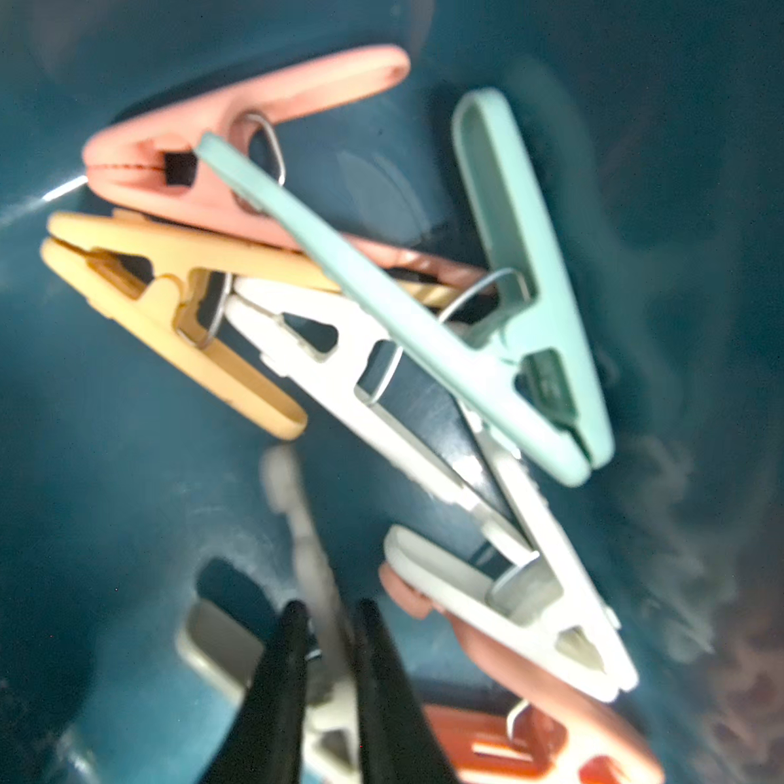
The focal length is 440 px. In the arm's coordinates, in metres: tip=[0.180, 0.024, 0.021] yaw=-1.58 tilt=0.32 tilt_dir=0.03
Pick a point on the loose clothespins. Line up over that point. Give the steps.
Loose clothespins: pixel (358, 366)
Going straight down, the gripper lands at: (335, 631)
Gap right in the image ≈ 0.005 m
Gap up in the image ≈ 0.054 m
Image right, in the arm's axes = (cos(yaw), sin(yaw)) = (cos(-1.58), sin(-1.58)) = (-0.009, -1.000)
Image up, in the arm's axes = (-sin(yaw), cos(yaw)) = (1.000, -0.009)
Move = gap right · image right + gap up · image up = 0.005 · (-0.009, -1.000) + 0.054 · (1.000, -0.009) = (0.054, -0.005) m
Target = tip + move = (0.180, 0.024) + (0.054, -0.005) = (0.234, 0.019) m
Distance to move = √(0.054² + (-0.005)²) = 0.054 m
Already lined up (within 0.02 m)? 0.054 ≥ 0.02, so no
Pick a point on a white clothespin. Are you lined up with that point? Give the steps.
White clothespin: pixel (299, 516)
Going straight down, the gripper lands at: (335, 631)
Gap right in the image ≈ -0.008 m
Gap up in the image ≈ 0.021 m
Image right, in the arm's axes = (cos(yaw), sin(yaw)) = (cos(-1.58), sin(-1.58)) = (-0.009, -1.000)
Image up, in the arm's axes = (-sin(yaw), cos(yaw)) = (1.000, -0.009)
Move = gap right · image right + gap up · image up = -0.008 · (-0.009, -1.000) + 0.021 · (1.000, -0.009) = (0.021, 0.008) m
Target = tip + move = (0.180, 0.024) + (0.021, 0.008) = (0.201, 0.032) m
Distance to move = √(0.021² + 0.008²) = 0.022 m
Lined up (within 0.02 m)? 0.022 ≥ 0.02, so no
